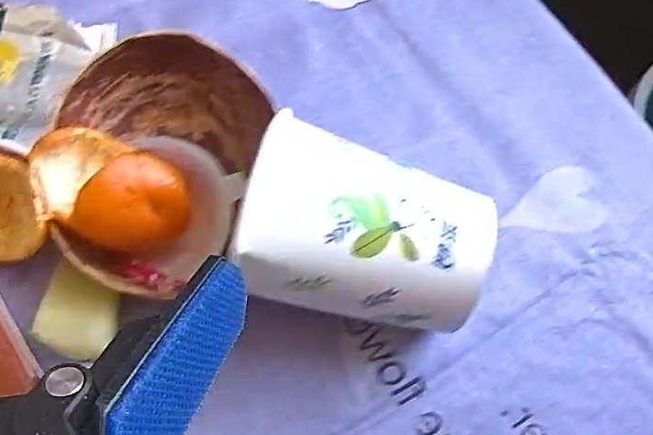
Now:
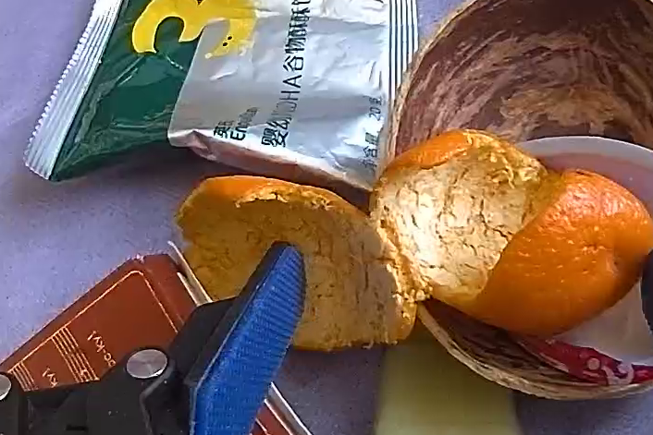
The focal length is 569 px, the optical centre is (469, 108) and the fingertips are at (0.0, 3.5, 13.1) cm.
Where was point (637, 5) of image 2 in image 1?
[211, 55]
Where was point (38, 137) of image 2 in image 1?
out of view
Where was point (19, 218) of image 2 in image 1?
out of view
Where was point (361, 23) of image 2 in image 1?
[78, 66]
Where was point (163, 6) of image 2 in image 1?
out of view
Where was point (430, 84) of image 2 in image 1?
[82, 104]
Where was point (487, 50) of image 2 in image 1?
[121, 84]
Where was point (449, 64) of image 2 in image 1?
[95, 92]
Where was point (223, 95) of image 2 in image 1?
out of view
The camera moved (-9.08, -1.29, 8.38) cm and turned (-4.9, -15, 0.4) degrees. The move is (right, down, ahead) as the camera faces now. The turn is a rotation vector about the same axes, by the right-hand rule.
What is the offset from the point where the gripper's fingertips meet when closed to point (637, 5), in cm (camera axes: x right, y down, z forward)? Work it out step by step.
In image 1: (211, 55)
Lens distortion: too large to triangulate
Depth ≈ 14.3 cm
Right of the camera ≈ 4.4 cm
Down from the camera ≈ -2.7 cm
From the fingertips = (right, down, depth) - fingertips = (4.4, -2.7, 14.3) - (0.0, 3.5, 13.1) = (4.4, -6.2, 1.2) cm
Would the fingertips close on that exact spot? no
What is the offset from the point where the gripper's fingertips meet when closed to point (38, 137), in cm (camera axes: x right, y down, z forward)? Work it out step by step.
In image 1: out of view, so can't triangulate
Depth ≈ 13.9 cm
Right of the camera ≈ -13.4 cm
Down from the camera ≈ 0.9 cm
From the fingertips = (right, down, depth) - fingertips = (-13.4, 0.9, 13.9) - (0.0, 3.5, 13.1) = (-13.4, -2.6, 0.8) cm
Would the fingertips close on that exact spot? no
